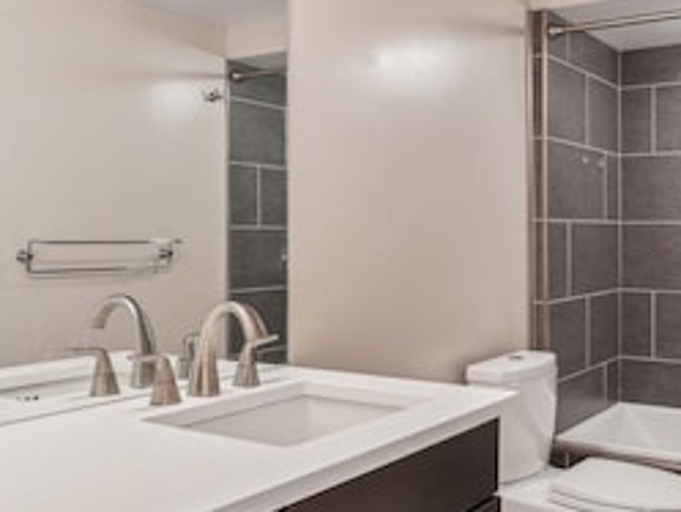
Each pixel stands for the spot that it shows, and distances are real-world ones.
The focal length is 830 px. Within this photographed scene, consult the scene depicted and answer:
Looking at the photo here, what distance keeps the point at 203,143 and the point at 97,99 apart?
265 millimetres

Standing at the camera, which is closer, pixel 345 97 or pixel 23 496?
pixel 23 496

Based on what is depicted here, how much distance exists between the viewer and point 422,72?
2.44m

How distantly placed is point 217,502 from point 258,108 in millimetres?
1108

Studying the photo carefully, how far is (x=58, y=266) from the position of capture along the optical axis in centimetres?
158

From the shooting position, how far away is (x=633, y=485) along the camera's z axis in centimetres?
242

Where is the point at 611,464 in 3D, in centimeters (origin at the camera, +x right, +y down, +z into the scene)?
(89, 68, 263)

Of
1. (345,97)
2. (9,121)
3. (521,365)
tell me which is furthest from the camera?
(521,365)

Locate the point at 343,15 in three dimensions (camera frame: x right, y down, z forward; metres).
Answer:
(0.02, -0.63, 2.15)

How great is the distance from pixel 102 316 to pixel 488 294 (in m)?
1.45

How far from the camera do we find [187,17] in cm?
182

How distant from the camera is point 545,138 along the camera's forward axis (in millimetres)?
3015

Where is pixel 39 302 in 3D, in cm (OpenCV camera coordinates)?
(-52, 8, 156)

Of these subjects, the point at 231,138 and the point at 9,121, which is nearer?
the point at 9,121

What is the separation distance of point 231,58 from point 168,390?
747 mm

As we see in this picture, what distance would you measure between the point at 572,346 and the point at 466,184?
3.29 feet

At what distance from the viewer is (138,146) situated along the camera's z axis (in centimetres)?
173

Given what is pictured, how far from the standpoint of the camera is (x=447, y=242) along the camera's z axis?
100 inches

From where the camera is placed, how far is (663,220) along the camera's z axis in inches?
141

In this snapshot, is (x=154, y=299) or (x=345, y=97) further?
(x=345, y=97)

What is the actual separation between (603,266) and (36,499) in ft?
9.53

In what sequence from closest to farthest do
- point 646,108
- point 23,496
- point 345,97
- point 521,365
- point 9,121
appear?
1. point 23,496
2. point 9,121
3. point 345,97
4. point 521,365
5. point 646,108

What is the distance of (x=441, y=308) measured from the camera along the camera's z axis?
2.52 meters
